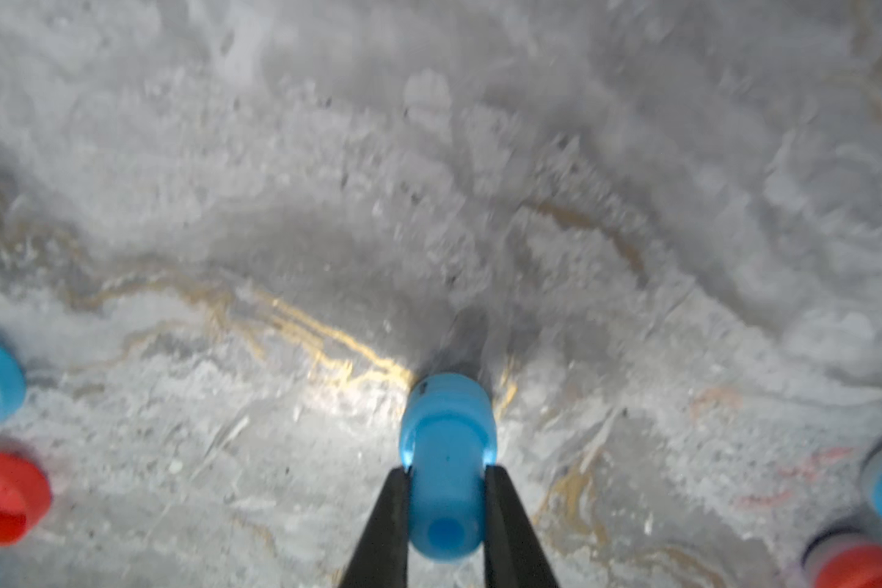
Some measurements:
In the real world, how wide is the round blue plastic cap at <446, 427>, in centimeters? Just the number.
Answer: 1.7
